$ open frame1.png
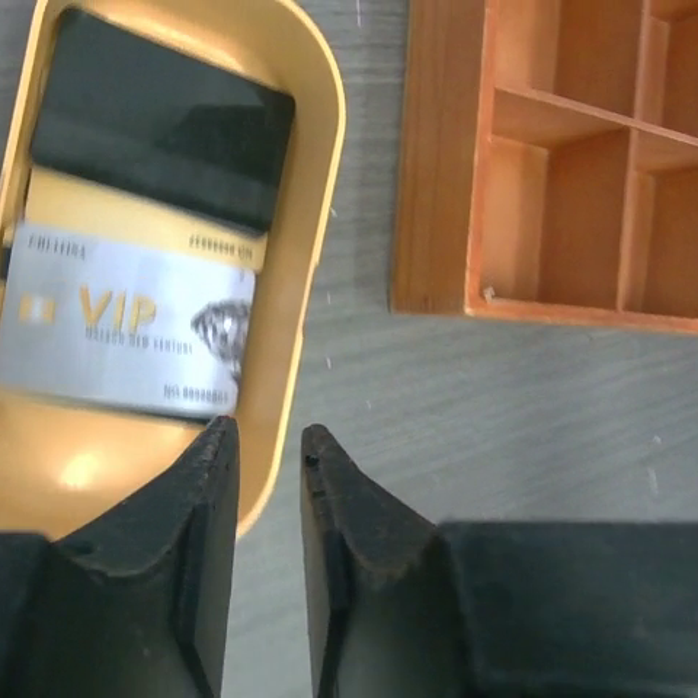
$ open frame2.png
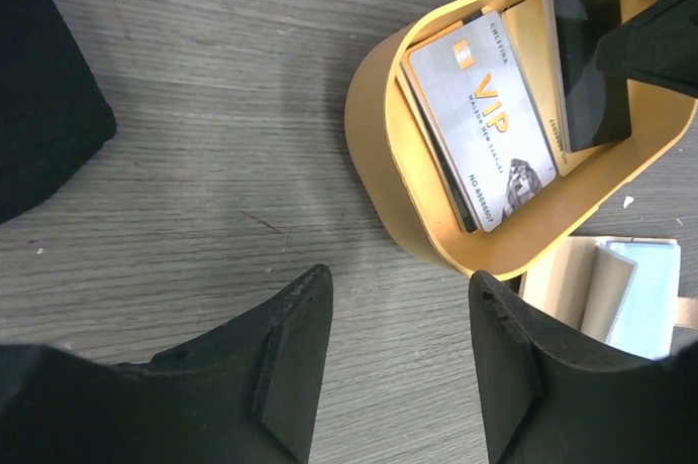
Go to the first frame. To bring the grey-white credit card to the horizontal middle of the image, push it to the right.
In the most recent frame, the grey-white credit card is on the right.
